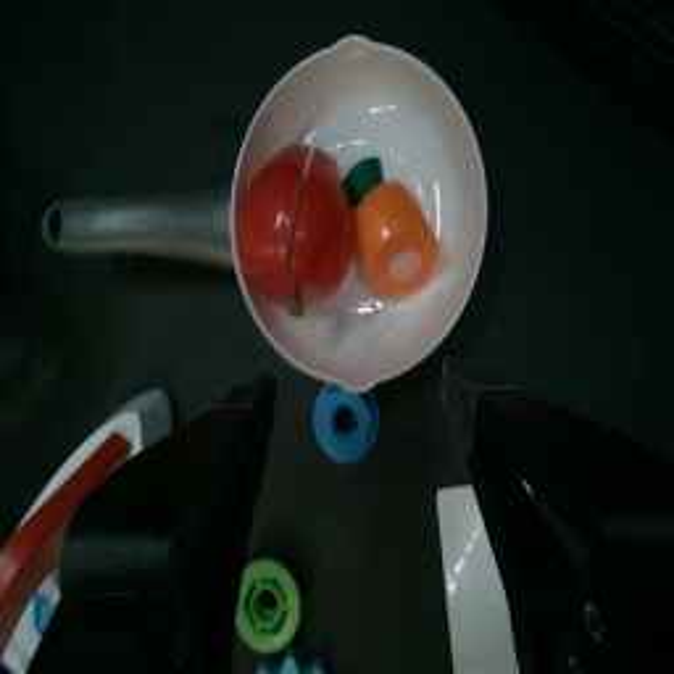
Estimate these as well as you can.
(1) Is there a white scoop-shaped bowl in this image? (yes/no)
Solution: yes
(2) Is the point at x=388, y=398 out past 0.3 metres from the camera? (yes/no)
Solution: no
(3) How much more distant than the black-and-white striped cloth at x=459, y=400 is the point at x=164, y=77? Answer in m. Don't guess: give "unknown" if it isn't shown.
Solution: unknown
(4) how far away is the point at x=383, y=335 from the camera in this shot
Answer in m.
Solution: about 0.194 metres
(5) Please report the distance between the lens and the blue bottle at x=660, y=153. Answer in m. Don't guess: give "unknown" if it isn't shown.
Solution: unknown
